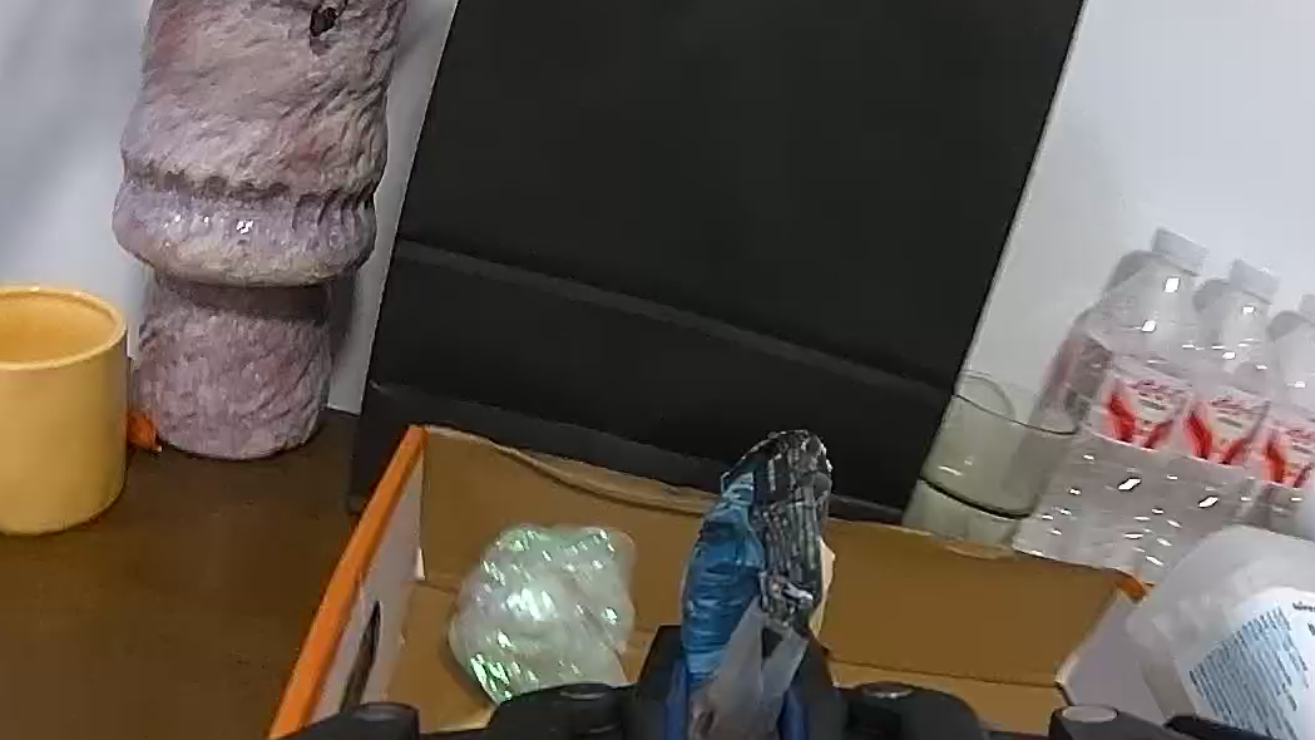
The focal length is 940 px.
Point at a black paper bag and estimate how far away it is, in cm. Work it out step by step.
Location: (730, 141)
Edge pixels: (423, 132), (983, 300)
Apparent size = sqrt((983 - 423)^2 + (300 - 132)^2) = 585 px
Real size ≈ 24.9 cm
Distance from the camera = focal length * real size / apparent size = 940 * 24.9 / 585 = 40.0 cm
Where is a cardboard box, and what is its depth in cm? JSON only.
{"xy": [974, 621], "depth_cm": 41.4}
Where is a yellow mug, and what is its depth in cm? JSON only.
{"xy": [20, 389], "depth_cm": 28.3}
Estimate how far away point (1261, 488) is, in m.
0.531
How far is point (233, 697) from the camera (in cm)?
28.1
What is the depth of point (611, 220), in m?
0.386
